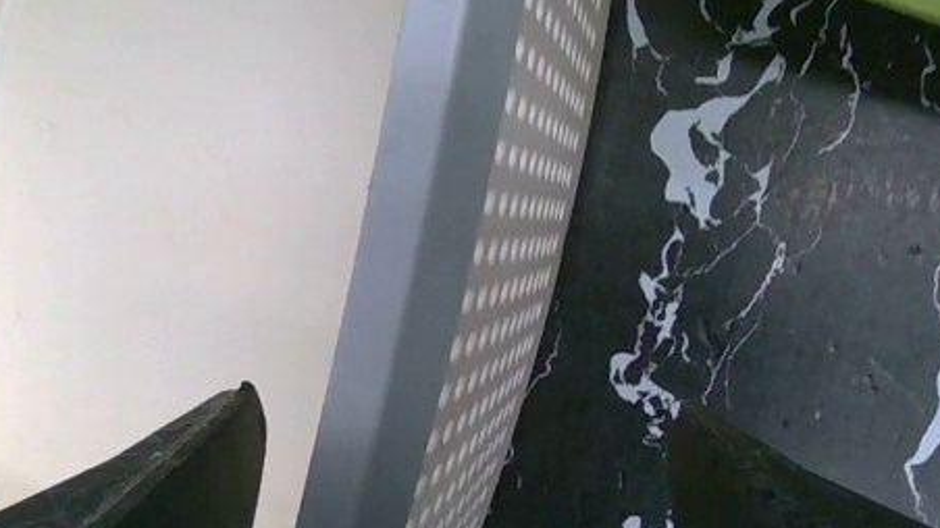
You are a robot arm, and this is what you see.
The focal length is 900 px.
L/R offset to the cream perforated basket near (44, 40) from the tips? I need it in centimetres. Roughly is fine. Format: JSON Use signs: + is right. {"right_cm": -17}
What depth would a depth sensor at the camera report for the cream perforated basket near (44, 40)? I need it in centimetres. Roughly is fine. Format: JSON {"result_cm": 35}
